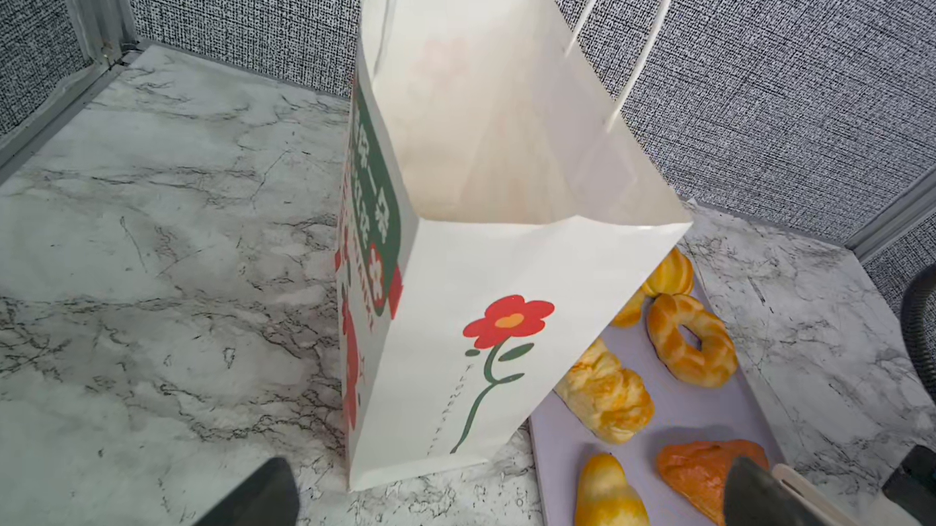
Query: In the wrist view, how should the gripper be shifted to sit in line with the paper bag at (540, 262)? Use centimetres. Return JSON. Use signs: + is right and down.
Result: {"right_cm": 1.4, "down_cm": -0.5}
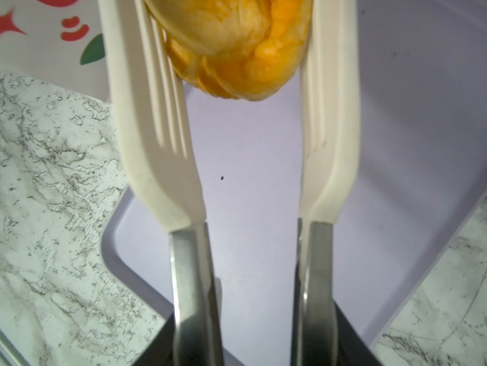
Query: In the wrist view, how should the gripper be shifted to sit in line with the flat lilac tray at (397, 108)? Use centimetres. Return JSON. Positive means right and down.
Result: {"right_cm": 12.1, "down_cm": -4.0}
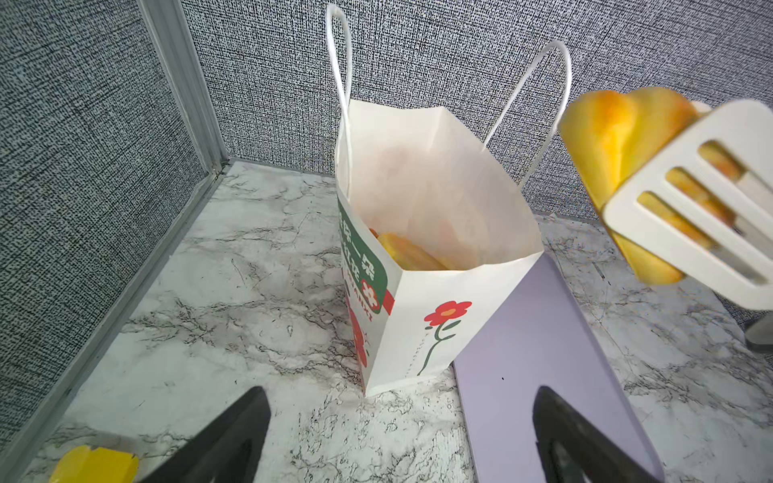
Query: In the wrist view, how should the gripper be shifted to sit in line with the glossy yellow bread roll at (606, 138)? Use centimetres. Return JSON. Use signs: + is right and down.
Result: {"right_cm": 8.7, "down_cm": -7.5}
